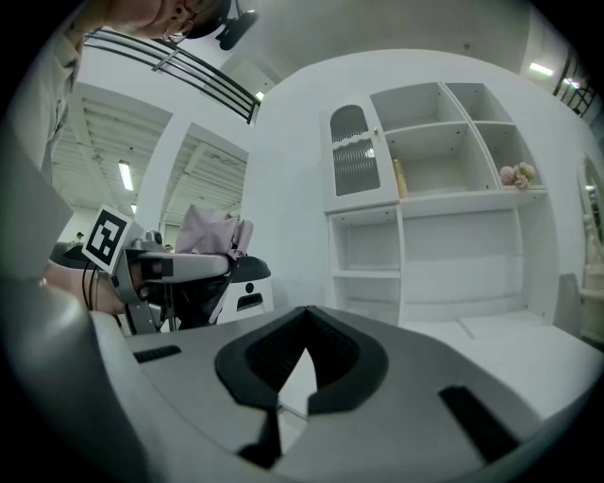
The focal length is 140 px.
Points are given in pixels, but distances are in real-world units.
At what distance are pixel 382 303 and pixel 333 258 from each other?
0.366 meters

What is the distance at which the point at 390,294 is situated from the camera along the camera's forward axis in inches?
24.14

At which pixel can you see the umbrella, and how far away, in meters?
[212,232], 0.149 meters

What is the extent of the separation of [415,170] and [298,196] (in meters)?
0.750

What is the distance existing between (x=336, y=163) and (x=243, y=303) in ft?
2.564

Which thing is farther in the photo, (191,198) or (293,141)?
(191,198)

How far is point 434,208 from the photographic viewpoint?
445mm

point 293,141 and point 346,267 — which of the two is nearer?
point 346,267

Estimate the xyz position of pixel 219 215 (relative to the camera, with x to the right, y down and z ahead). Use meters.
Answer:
(-0.106, -0.030, 0.160)

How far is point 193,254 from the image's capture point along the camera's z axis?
0.425 ft

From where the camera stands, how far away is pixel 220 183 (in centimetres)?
254.3

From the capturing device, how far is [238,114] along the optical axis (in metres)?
1.549

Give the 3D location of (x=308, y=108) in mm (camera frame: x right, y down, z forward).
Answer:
(30, -1226, 1060)

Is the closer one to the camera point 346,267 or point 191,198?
point 346,267

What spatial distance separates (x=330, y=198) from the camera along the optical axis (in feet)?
1.874

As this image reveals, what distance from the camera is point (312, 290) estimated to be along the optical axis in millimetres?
876

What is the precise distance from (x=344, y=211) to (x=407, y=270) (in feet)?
1.379

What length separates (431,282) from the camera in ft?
1.694
